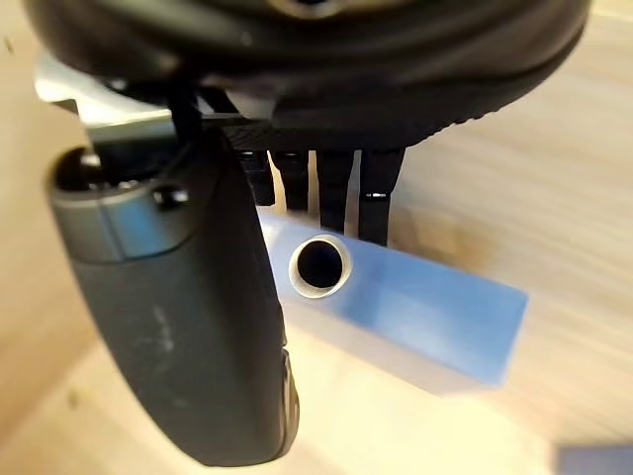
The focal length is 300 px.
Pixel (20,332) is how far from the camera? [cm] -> 27.5
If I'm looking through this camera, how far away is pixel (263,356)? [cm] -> 7.4
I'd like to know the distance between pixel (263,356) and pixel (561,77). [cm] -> 12.7
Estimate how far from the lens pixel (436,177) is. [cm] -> 15.2
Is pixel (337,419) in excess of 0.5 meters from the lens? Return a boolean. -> false
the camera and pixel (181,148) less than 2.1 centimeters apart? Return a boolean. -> false
